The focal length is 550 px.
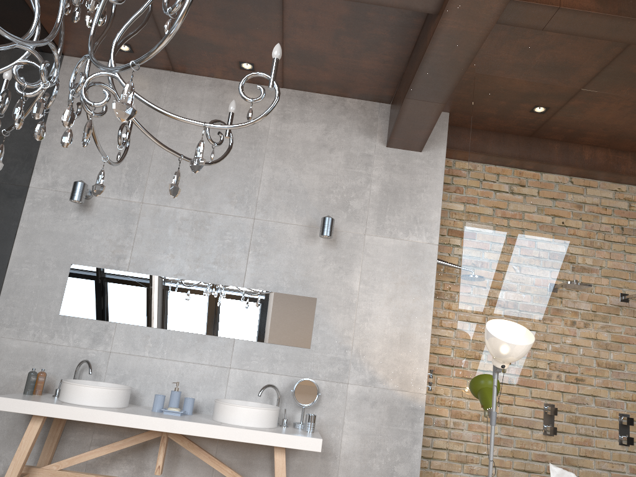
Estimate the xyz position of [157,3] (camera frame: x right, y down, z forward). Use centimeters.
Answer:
(-106, -155, 363)

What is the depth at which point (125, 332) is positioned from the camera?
400 cm

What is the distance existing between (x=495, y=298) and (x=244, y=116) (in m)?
2.38

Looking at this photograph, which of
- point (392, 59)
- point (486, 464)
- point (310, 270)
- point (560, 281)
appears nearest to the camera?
point (486, 464)

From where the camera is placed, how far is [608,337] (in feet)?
11.7

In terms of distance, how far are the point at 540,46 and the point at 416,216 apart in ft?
4.85

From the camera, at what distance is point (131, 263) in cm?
412

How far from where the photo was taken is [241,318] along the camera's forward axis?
407 cm

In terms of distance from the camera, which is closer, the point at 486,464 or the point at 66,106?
the point at 486,464

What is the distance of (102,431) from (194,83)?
8.94 ft

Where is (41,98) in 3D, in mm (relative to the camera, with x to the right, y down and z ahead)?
(-906, -460, 1808)

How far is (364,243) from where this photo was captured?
4.26 metres

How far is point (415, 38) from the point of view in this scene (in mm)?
3635

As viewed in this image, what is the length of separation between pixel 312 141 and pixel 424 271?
136cm

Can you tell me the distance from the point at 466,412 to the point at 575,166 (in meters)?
1.84

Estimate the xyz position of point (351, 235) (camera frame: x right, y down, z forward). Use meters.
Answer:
(0.26, -0.03, 4.26)

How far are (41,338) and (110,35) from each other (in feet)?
7.45

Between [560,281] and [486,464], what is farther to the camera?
[560,281]

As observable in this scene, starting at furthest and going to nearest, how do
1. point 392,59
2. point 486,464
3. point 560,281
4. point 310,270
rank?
point 310,270 > point 392,59 > point 560,281 > point 486,464

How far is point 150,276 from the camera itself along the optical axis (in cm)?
409

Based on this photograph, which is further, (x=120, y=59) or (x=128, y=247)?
(x=120, y=59)

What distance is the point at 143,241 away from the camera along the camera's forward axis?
4.16m

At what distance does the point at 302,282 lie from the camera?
416cm
